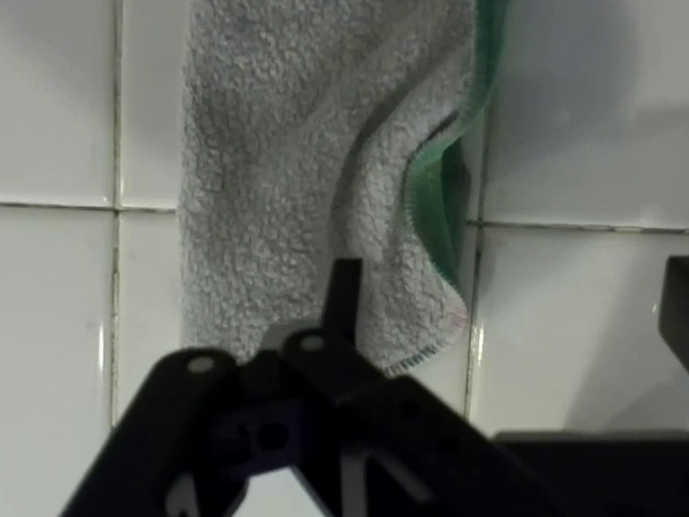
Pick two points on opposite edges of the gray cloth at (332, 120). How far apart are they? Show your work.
Physical size ≈ 7.8 cm
Opposite edges: (184, 118), (448, 123)
Size in the image = √((448 − 184)² + (123 − 118)²) = 264 px
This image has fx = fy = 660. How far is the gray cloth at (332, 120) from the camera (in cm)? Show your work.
Depth = focal length × physical size / size in the image = 660 × 7.8 / 264 = 19.5 cm
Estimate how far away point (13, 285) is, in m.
0.195
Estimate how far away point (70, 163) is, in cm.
19.3
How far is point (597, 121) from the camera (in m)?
0.213
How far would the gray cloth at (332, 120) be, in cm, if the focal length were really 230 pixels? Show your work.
Depth = focal length × physical size / size in the image = 230 × 7.8 / 264 = 6.8 cm
